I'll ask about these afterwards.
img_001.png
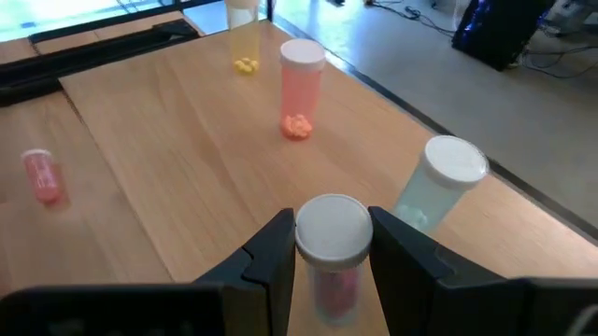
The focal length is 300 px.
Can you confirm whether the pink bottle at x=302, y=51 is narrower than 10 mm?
no
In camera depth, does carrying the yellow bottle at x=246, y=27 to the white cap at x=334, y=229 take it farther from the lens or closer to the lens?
closer
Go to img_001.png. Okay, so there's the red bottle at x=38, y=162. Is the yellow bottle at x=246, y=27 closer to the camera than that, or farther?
closer
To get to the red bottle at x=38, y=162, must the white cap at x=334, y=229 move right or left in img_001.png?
left
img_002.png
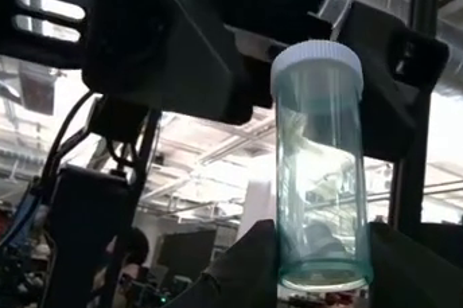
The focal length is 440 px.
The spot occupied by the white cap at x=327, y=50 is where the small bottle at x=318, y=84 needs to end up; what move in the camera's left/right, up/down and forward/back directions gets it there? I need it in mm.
right 3 mm, up 9 mm and forward 3 mm
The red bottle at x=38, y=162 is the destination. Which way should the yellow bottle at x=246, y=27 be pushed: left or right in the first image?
left
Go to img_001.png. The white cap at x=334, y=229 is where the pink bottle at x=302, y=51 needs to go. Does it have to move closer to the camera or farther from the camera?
closer
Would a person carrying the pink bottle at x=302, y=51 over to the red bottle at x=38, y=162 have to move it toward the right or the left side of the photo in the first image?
left
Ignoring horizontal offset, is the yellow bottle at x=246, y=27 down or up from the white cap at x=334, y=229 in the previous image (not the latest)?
up
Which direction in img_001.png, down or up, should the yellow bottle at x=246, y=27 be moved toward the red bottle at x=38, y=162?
down
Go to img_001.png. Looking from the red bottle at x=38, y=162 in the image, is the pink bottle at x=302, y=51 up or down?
up
